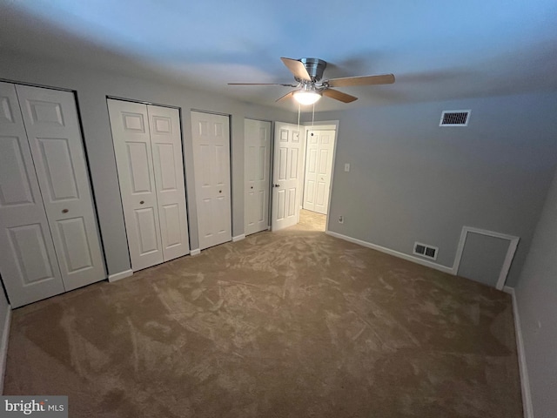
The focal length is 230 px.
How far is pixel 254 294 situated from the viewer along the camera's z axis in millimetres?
2441

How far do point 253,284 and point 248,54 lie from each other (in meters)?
2.21

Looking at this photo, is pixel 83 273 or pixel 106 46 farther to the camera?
pixel 83 273

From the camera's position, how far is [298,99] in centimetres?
184

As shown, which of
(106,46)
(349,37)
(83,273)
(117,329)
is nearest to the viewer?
(349,37)

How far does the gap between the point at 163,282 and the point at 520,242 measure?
4.05m

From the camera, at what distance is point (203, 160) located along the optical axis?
3.07 meters

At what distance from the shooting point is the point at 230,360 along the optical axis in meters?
1.69

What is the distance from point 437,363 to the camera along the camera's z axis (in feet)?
5.67

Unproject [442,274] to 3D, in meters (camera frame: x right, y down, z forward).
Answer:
(2.16, 0.86, 2.98)

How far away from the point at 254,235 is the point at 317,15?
10.8 feet

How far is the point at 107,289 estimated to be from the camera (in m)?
2.42

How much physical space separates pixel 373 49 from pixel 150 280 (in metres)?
3.01

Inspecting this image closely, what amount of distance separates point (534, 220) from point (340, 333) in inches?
96.5

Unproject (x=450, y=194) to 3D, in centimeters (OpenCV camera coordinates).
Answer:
(220, -18, 290)

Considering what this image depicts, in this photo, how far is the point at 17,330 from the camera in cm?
186

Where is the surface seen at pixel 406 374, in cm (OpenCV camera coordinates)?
(93, 120, 164)

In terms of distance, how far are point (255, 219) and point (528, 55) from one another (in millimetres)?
3472

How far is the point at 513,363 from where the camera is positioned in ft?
5.71

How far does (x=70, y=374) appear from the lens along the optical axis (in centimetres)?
154

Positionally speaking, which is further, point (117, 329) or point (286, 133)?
point (286, 133)

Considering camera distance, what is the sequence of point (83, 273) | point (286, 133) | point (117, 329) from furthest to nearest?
point (286, 133), point (83, 273), point (117, 329)
